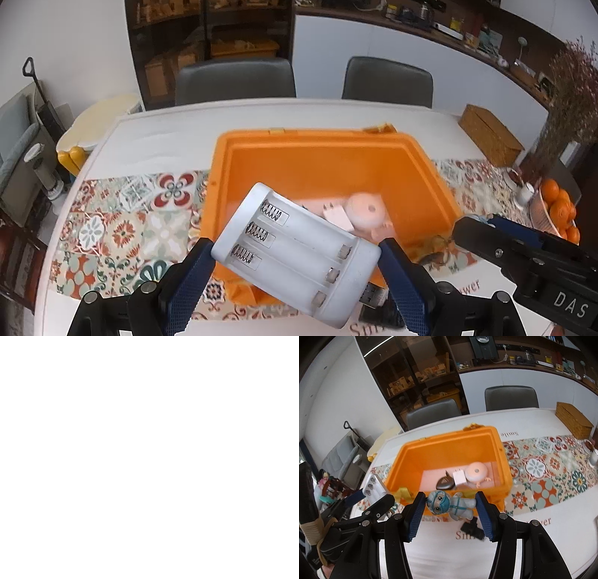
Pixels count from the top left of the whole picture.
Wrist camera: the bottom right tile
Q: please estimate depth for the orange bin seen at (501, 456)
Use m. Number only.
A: 0.215
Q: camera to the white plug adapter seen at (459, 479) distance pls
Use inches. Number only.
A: 13.6
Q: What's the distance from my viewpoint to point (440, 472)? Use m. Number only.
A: 0.414
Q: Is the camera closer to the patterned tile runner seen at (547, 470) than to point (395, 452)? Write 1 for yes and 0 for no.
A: 1
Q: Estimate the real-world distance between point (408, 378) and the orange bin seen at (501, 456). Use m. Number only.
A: 1.335
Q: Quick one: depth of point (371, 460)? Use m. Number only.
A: 1.311
